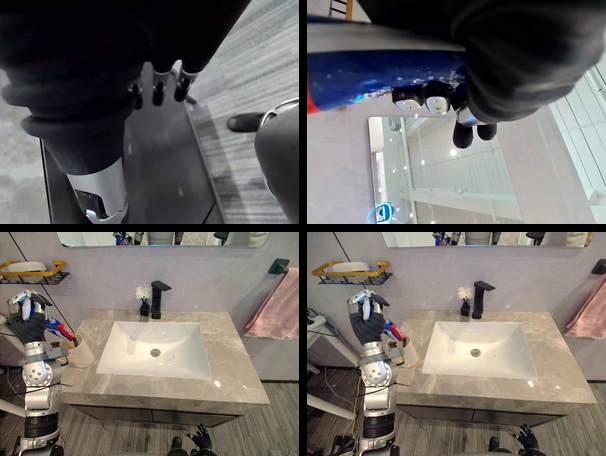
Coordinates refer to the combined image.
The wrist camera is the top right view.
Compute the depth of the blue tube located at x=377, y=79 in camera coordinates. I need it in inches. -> roughly 2.4 inches
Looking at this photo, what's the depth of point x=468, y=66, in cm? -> roughly 7.1 centimetres
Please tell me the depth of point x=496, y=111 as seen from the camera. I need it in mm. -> roughly 85 millimetres
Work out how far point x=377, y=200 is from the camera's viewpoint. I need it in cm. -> roughly 34.5 centimetres
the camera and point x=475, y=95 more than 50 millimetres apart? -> yep
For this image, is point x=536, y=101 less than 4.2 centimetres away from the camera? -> nope
